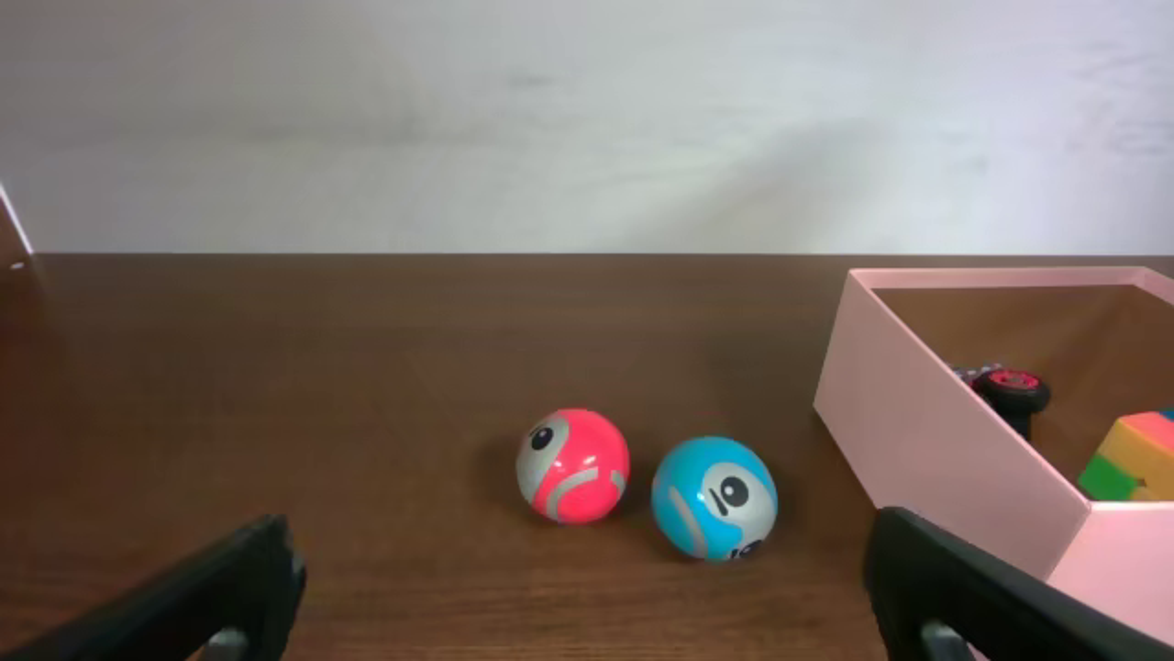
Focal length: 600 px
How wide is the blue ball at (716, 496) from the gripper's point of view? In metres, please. The blue ball at (716, 496): about 0.056 m.
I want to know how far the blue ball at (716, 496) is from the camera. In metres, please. It's about 0.267 m away.
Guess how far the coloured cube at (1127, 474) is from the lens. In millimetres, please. Looks like 310 mm.
